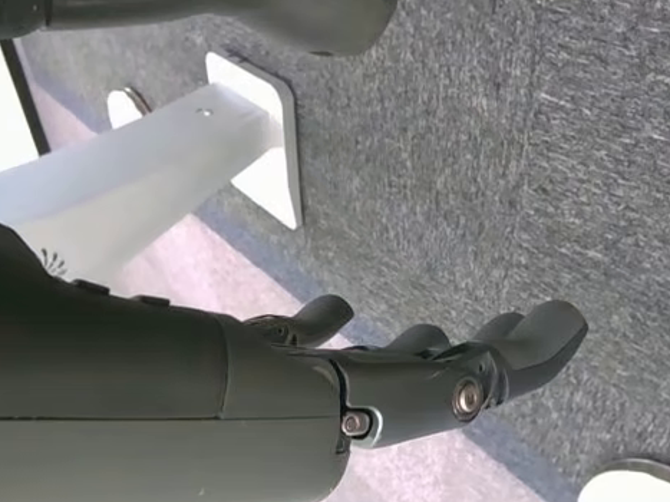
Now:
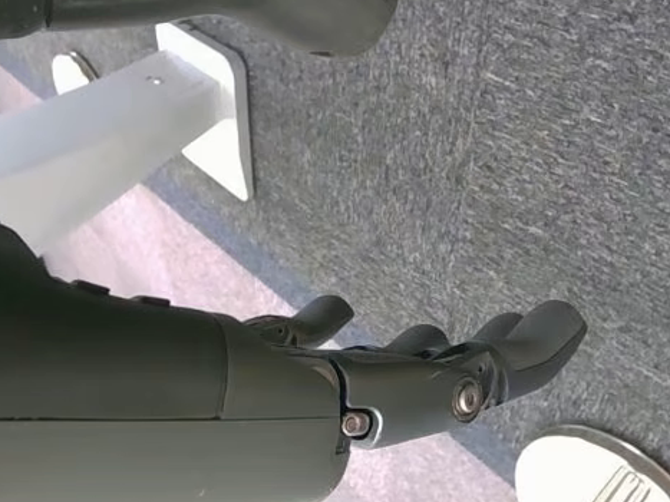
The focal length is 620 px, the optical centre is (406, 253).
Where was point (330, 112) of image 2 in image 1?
[379, 138]
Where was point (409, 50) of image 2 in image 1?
[459, 73]
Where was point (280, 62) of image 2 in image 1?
[328, 90]
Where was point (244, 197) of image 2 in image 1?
[293, 225]
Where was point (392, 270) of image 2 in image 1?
[443, 297]
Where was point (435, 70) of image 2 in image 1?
[486, 92]
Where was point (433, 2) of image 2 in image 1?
[484, 23]
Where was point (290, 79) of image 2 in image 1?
[338, 107]
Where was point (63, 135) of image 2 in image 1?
[118, 168]
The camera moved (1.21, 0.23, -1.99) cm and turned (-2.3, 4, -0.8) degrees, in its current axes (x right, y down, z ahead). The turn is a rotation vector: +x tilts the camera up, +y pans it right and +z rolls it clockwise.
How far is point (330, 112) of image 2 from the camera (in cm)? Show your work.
In image 1: (379, 138)
Lens distortion: small
With the camera's turn undone = (379, 138) rotated by (2.3, -4, 0.8) degrees = (337, 111)
Disparity in x = 337 - 330 = 7 px, too small to triangulate
Estimated depth ≈ 100.3 cm
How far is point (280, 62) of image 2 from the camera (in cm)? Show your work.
In image 1: (328, 90)
Lens distortion: small
With the camera's turn undone = (328, 90) rotated by (2.3, -4, 0.8) degrees = (285, 60)
Disparity in x = 285 - 280 = 5 px, too small to triangulate
Estimated depth ≈ 104.5 cm
